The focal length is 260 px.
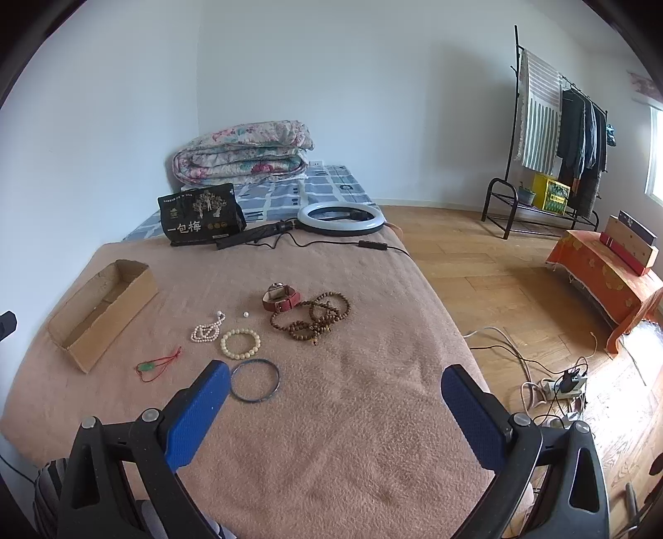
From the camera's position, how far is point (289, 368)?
0.329 meters

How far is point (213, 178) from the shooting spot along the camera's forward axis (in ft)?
3.725

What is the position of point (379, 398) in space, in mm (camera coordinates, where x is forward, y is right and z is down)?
(290, 57, 135)

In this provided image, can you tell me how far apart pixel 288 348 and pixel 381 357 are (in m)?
0.133

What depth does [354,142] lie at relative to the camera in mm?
1551

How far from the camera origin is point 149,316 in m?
0.393

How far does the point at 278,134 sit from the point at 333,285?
3.173ft

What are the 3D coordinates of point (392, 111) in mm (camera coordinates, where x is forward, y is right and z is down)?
(1423, 405, -1225)

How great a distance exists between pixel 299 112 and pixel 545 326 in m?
1.836

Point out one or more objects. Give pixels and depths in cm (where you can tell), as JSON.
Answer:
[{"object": "cream bead bracelet", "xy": [240, 343]}, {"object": "empty open cardboard box", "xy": [99, 311]}, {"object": "pearl strand", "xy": [207, 329]}, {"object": "red-strapped watch", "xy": [281, 298], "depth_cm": 44.2}, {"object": "clothes rack", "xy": [516, 103]}, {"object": "red cord", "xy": [155, 365]}]

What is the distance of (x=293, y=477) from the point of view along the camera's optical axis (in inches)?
8.29

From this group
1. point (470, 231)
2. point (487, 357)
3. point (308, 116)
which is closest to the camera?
point (487, 357)

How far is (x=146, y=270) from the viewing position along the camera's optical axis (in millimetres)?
408

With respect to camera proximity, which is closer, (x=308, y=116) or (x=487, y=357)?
(x=487, y=357)

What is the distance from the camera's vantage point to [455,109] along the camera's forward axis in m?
1.397

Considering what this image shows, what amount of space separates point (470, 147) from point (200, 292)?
6.815 ft

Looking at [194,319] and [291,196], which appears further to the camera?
[291,196]

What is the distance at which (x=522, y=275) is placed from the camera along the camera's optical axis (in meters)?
1.122
